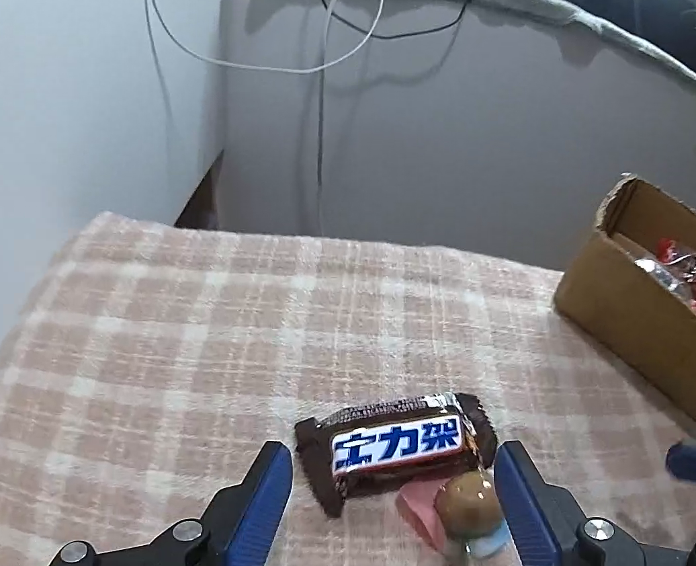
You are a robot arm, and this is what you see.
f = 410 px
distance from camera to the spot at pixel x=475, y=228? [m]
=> 0.695 m.
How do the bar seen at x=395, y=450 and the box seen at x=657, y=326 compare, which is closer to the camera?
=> The bar.
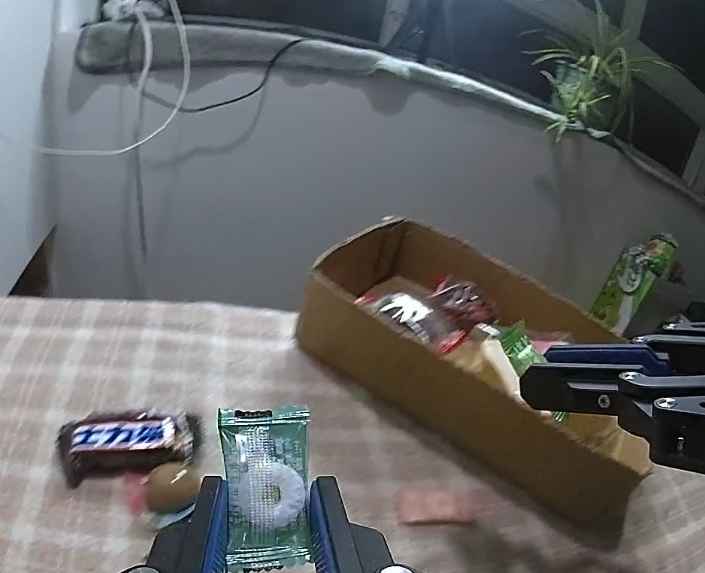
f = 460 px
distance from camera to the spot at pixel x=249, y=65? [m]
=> 0.593 m.
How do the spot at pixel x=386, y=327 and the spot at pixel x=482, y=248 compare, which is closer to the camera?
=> The spot at pixel x=386, y=327.
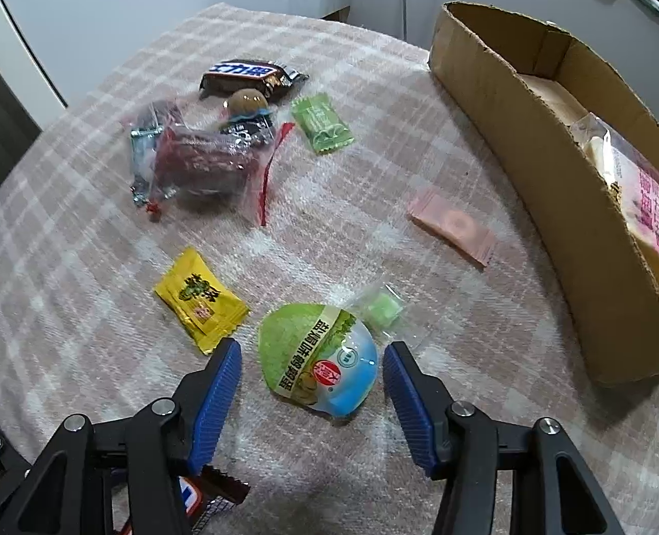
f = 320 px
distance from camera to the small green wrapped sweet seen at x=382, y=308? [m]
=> 0.134 m.
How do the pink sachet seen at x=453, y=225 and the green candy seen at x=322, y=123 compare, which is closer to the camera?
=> The pink sachet.
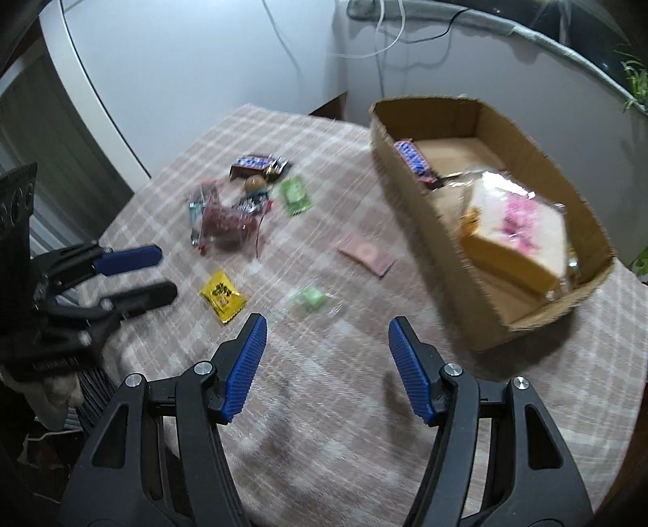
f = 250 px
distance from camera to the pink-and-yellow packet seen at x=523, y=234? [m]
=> 0.149 m.
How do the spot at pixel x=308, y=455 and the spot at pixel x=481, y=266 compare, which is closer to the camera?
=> The spot at pixel x=308, y=455.
